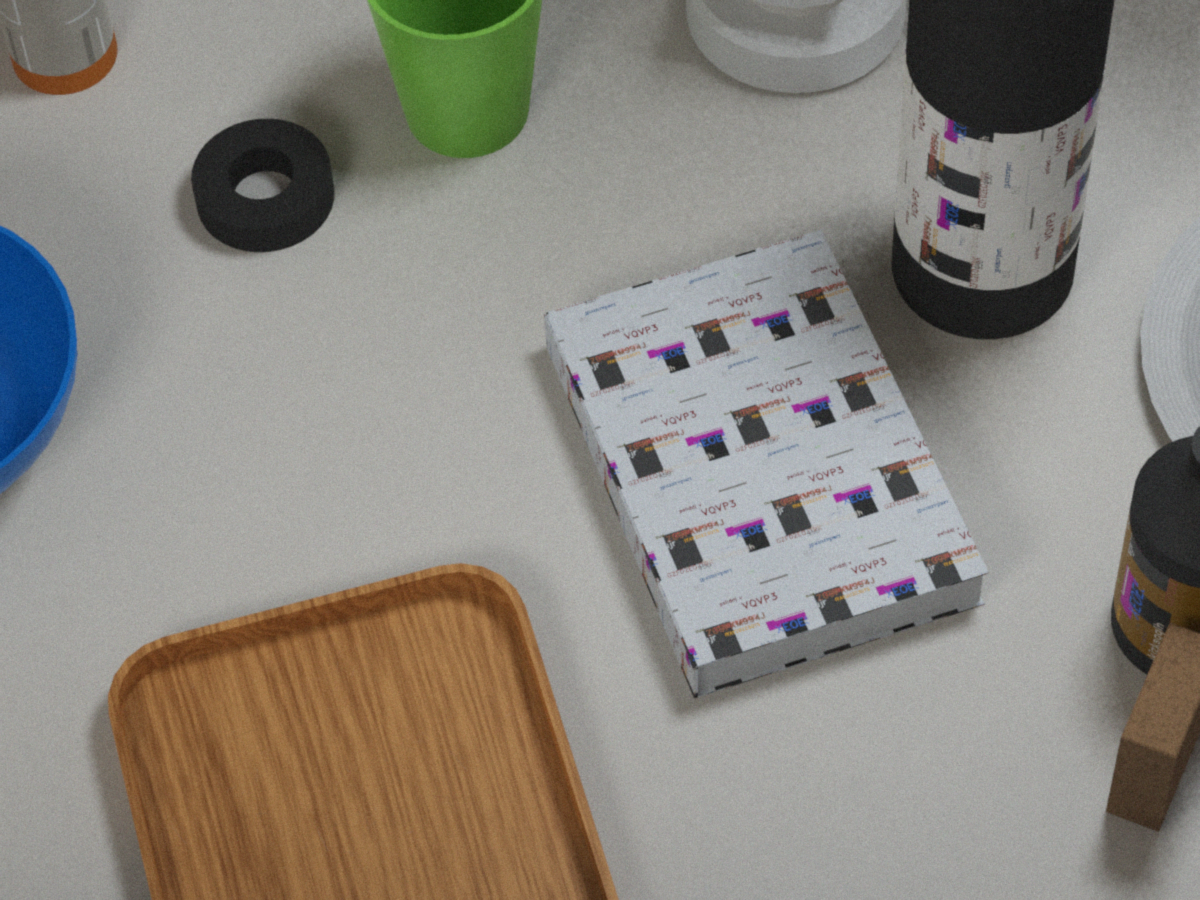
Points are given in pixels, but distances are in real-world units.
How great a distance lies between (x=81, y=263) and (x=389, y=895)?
37.9cm

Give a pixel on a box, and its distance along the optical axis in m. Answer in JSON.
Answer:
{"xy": [1159, 733], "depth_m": 1.397}

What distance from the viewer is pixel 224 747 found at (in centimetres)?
148.1

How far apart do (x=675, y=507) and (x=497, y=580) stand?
87 millimetres

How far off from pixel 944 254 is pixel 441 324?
0.24m

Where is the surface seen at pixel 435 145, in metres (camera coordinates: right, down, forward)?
(-0.081, -0.150, 1.659)

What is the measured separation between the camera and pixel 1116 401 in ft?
5.15

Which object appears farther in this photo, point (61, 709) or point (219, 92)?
point (219, 92)

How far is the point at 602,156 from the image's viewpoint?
1661 mm

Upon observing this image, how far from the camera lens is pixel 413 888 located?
4.726ft

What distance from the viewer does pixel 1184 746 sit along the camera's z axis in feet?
4.63

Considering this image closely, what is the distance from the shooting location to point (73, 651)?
4.968 ft

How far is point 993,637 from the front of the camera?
150.3cm

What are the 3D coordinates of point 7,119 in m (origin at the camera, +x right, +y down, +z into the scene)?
(-0.297, -0.166, 1.686)

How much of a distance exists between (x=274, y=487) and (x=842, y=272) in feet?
0.96

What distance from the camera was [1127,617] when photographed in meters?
1.47

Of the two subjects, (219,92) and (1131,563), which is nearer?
(1131,563)
